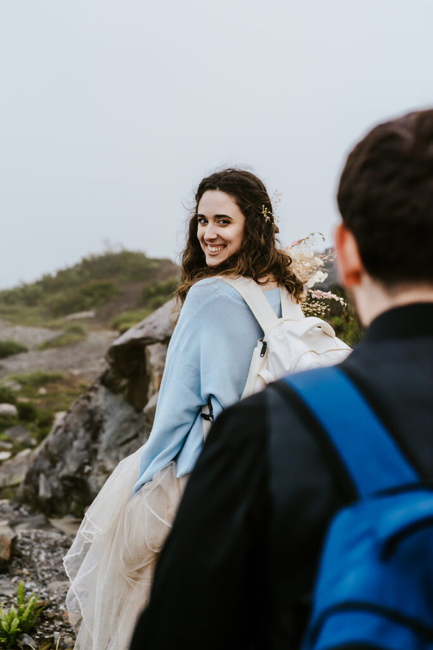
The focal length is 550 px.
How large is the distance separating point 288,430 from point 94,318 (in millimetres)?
20541

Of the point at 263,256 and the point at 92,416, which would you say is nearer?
the point at 263,256

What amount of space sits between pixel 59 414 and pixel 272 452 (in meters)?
10.1

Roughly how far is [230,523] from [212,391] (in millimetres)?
1345

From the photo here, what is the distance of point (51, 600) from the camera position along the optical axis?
13.5 ft

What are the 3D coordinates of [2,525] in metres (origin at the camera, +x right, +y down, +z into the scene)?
(-2.06, 1.93, 5.27)

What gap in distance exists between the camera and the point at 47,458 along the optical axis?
623 cm

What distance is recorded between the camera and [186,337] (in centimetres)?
227

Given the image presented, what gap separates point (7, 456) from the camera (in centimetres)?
849

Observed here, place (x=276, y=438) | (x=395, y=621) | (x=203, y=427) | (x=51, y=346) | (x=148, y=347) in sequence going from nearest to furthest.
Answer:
(x=395, y=621) < (x=276, y=438) < (x=203, y=427) < (x=148, y=347) < (x=51, y=346)

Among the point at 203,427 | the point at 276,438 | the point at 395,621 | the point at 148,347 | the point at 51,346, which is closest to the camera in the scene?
the point at 395,621

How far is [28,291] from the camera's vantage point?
25.0m

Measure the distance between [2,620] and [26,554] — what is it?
63.0 inches

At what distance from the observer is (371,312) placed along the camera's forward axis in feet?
2.80

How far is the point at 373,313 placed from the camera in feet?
2.79

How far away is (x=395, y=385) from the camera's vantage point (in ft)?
2.45

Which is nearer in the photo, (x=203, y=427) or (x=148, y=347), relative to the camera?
(x=203, y=427)

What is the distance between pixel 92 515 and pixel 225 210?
1.57 meters

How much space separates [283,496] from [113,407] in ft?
18.0

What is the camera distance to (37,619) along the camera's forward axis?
3742mm

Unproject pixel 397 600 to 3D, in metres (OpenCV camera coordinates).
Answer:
(0.22, 0.33, 0.65)

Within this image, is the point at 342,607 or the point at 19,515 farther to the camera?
the point at 19,515

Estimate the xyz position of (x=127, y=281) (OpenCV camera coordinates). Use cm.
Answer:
(-408, -198, 2498)
